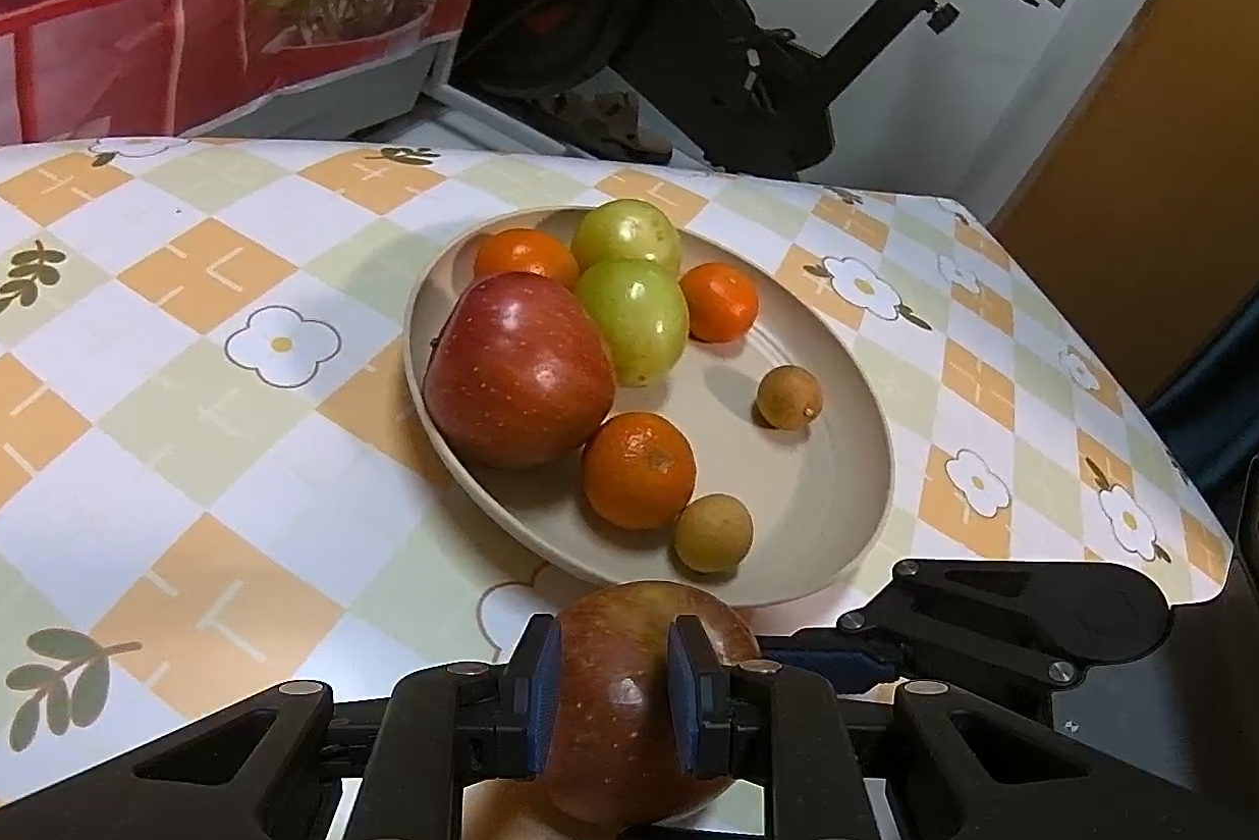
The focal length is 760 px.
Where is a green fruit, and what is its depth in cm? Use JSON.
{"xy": [634, 301], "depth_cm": 27.0}
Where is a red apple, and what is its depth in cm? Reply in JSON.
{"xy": [521, 375], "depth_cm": 21.7}
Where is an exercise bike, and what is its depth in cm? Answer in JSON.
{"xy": [565, 2], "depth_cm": 112.5}
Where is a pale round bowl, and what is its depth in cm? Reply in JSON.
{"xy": [815, 489], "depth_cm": 29.8}
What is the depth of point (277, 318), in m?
0.267
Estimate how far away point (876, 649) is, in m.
0.196
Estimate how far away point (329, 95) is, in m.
0.967
